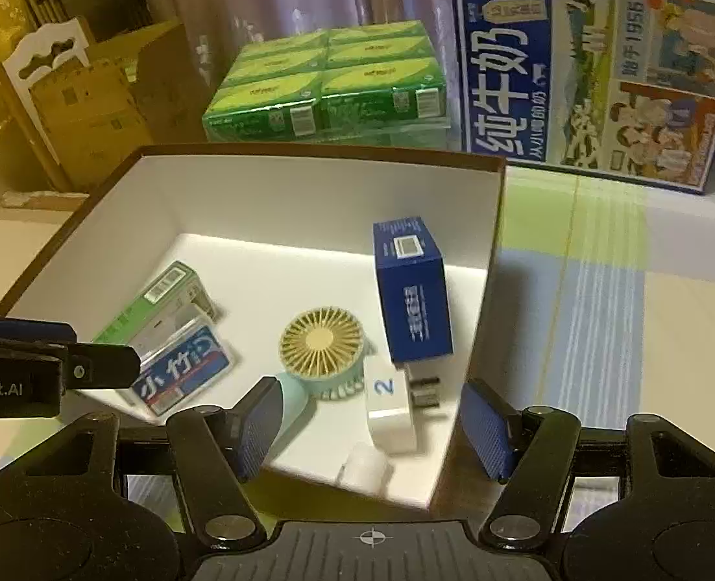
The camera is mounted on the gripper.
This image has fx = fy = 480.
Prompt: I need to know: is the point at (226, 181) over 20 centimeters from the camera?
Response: Yes

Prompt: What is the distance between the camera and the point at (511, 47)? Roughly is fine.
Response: About 40 centimeters

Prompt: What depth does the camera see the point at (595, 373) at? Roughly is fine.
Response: About 33 centimeters

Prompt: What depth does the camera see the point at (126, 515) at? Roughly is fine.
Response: About 6 centimeters

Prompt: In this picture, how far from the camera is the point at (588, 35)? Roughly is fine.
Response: About 36 centimeters

